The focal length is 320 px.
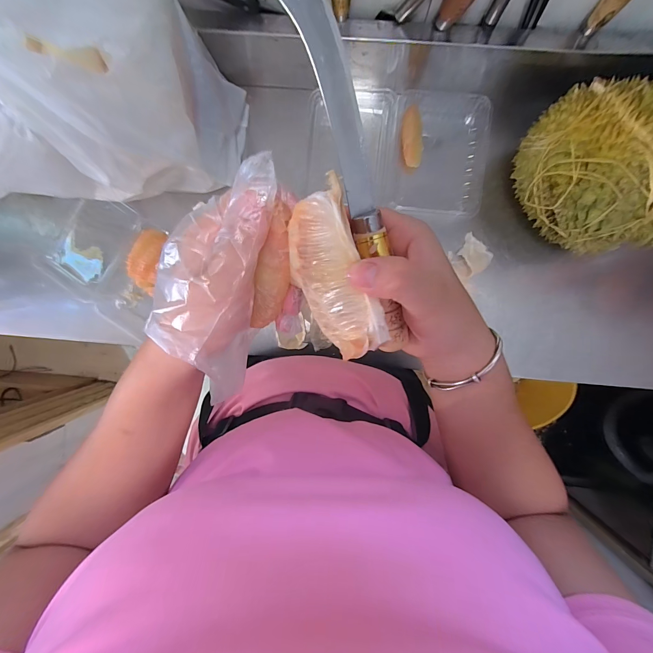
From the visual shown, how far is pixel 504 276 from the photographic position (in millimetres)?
487

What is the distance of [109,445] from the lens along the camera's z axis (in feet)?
0.73

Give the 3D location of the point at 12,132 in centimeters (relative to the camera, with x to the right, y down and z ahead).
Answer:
(-25.4, -15.7, 25.6)

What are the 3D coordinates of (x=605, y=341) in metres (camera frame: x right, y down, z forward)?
(0.449, 0.024, 0.509)

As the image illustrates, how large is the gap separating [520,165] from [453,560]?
46.3cm

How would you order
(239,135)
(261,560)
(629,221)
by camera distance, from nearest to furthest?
(261,560), (629,221), (239,135)

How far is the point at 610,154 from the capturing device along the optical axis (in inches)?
13.14

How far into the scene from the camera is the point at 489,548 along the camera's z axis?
17.7cm

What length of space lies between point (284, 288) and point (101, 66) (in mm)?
240

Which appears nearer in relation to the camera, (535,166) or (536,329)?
(535,166)

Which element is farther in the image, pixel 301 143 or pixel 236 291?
pixel 301 143

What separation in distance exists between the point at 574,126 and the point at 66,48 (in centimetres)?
48.2

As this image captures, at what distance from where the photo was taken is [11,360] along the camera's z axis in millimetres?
1341

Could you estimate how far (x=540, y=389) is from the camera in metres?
0.91

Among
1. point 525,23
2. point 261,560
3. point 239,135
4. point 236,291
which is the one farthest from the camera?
point 239,135

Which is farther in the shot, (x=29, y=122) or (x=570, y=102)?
(x=570, y=102)

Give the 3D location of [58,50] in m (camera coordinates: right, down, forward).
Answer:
(-0.188, -0.194, 0.222)

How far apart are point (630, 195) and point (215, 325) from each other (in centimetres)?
42.9

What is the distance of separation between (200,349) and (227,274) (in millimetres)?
48

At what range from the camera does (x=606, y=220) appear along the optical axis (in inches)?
13.89

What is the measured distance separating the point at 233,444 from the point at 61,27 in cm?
33.7

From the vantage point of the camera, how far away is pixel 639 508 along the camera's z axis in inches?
37.51

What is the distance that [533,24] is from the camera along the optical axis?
381 millimetres
